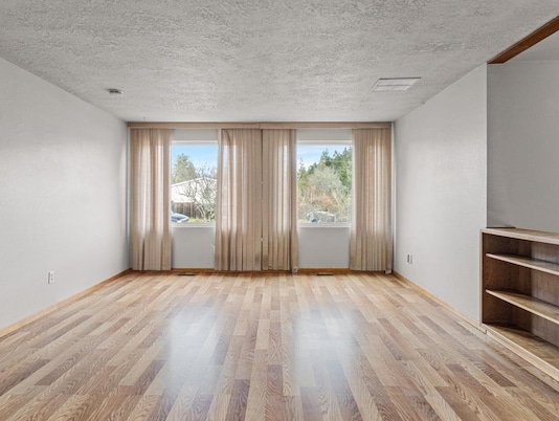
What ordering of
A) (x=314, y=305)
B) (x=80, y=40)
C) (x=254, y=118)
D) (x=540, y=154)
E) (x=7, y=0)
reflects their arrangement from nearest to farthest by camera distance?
(x=7, y=0), (x=80, y=40), (x=540, y=154), (x=314, y=305), (x=254, y=118)

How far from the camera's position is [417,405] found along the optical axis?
240 cm

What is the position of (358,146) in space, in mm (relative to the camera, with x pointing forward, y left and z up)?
(6765, -1316, 1079)

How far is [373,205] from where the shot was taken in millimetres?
6802

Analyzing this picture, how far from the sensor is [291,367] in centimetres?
292

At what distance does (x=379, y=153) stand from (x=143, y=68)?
418 cm

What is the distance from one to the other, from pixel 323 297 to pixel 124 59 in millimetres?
3472

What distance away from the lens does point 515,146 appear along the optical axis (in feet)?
12.4

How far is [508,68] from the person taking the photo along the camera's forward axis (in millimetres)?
3766

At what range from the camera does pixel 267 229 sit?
6770mm

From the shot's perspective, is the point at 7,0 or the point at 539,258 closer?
the point at 7,0

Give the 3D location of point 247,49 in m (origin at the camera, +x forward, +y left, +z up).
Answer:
(3.37, 0.27, 1.36)

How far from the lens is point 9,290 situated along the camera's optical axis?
12.1 feet

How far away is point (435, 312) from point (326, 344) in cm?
166

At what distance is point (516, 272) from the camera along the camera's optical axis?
374 cm

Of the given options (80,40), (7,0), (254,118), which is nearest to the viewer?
(7,0)

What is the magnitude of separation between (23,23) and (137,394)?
106 inches

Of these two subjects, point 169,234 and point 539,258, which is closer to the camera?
point 539,258

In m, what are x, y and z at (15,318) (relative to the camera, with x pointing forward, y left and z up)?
(3.75, 2.49, -1.02)

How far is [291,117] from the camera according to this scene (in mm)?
6248

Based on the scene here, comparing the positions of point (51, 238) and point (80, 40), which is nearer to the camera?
point (80, 40)

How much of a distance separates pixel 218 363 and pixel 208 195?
4.32 m

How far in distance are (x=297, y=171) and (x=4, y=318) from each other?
4.66 meters
